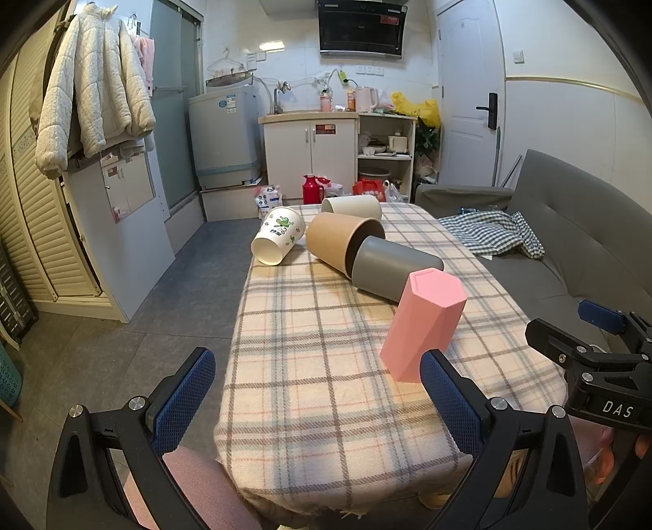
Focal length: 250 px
(1) From this vantage point, how far off is the spot at column 452, row 133?
[1] 72.1 cm
[2] 156.8 cm
Solution: 2
(2) Please tell me the depth of the spot at column 494, row 387 as seen from the camera.
[1] 2.5 cm
[2] 19.3 cm
[3] 9.7 cm
[4] 4.9 cm
Solution: 2
(3) How much more remote from the camera is the spot at column 502, row 219 than the spot at column 236, row 413?
[1] 66.3 cm
[2] 21.0 cm
[3] 30.8 cm
[4] 45.2 cm
Solution: 1
(4) What's the camera depth reading for the spot at column 298, row 340?
[1] 17.5 cm
[2] 26.7 cm
Solution: 2
(5) Find the distance between the spot at column 191, row 88 and the camera.
[1] 43.3 cm
[2] 143.4 cm
[3] 78.8 cm
Solution: 2
(6) I want to know how far the spot at column 389, row 206 is from the camera.
[1] 102.6 cm
[2] 59.0 cm
[3] 33.9 cm
Solution: 2
